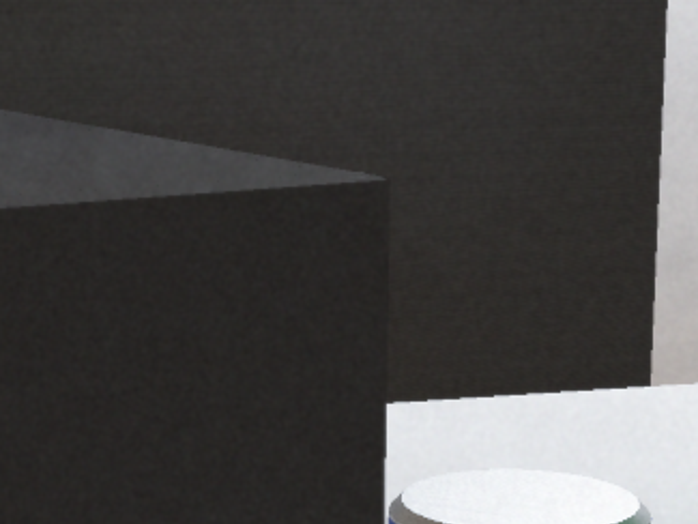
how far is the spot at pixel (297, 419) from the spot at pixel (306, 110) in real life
1.37 m
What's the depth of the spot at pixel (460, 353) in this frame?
1.76 m
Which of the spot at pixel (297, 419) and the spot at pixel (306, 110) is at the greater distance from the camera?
the spot at pixel (306, 110)
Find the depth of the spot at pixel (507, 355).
1.78 m
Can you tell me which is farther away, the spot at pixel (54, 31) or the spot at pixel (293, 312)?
the spot at pixel (54, 31)
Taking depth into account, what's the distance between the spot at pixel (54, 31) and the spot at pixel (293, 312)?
1.32 m
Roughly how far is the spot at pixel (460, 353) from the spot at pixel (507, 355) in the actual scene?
0.04 m
